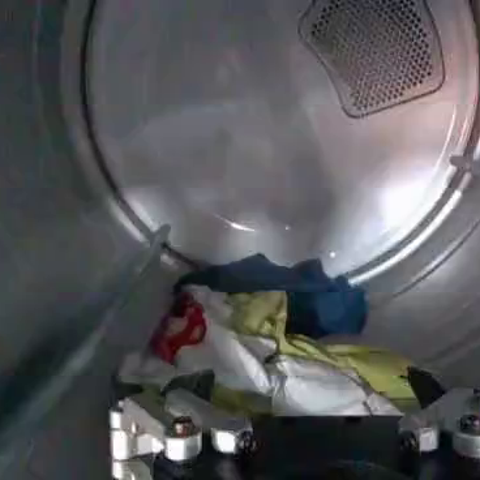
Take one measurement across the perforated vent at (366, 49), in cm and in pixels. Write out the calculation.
True span: about 15.9 cm
Endpoints: (322, 64), (435, 26)
Span in the image = sqrt((435 - 322)^2 + (64 - 26)^2) = 119 px
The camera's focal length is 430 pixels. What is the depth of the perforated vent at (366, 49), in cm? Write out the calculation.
Depth = focal length * true span / span in the image = 430 * 15.9 / 119 = 57.5 cm
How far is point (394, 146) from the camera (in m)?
0.630
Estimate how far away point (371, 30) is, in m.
0.589
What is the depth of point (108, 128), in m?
0.588
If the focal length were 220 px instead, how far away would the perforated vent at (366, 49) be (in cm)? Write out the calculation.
Depth = focal length * true span / span in the image = 220 * 15.9 / 119 = 29.4 cm
